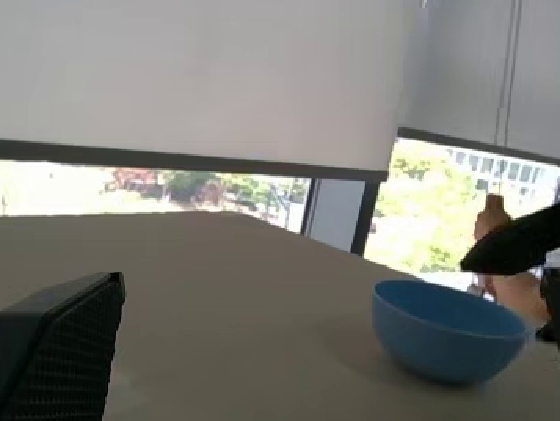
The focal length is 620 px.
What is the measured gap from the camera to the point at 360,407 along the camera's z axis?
17.01 inches

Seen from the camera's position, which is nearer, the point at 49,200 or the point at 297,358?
the point at 297,358

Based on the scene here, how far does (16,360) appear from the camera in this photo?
0.222ft

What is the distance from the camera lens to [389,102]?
1.198m

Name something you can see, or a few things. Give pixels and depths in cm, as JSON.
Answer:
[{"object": "blue bowl", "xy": [447, 330], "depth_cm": 46.4}]

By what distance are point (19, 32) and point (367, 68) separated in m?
0.604

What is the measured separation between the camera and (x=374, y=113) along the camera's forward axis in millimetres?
1179

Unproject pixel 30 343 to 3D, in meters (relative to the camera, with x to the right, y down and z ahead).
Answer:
(-0.029, 0.015, 0.071)

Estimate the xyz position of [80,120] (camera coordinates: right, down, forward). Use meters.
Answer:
(-0.273, -0.123, 0.856)

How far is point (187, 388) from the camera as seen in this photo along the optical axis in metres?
0.412

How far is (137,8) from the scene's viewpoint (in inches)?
33.84

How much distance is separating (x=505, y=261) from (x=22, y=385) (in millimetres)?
300

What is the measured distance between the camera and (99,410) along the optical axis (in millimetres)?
91

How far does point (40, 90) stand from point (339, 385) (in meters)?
0.579

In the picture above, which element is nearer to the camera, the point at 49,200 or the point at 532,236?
the point at 532,236

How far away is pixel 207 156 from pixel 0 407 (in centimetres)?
93.9

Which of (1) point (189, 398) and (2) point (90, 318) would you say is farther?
(1) point (189, 398)

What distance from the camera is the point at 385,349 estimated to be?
50.2cm
